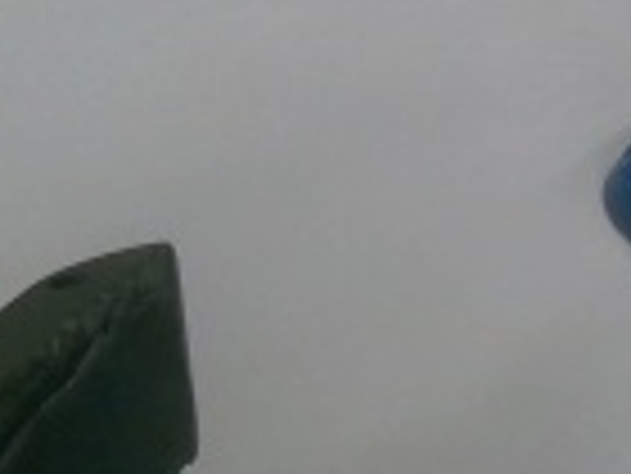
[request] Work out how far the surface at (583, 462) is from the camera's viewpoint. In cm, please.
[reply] 16.9
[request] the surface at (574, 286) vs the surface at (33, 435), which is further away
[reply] surface at (574, 286)
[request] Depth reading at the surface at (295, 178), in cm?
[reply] 21.2
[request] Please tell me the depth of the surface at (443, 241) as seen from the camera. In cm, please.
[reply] 20.1
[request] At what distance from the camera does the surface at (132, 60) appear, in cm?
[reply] 23.6
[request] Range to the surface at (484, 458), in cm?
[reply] 17.1
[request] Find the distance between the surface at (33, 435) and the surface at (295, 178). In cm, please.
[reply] 14.1
